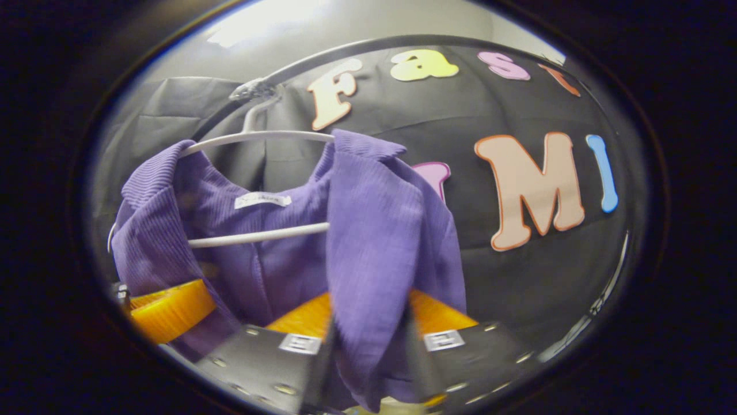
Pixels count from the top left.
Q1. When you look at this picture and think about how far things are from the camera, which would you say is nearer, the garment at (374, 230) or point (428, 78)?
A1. garment at (374, 230)

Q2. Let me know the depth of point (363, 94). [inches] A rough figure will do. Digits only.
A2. 20

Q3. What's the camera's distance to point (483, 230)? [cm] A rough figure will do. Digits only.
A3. 36

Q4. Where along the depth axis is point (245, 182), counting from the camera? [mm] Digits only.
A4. 534

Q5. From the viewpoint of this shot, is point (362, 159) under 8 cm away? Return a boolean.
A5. false

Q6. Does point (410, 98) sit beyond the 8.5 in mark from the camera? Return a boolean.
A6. true

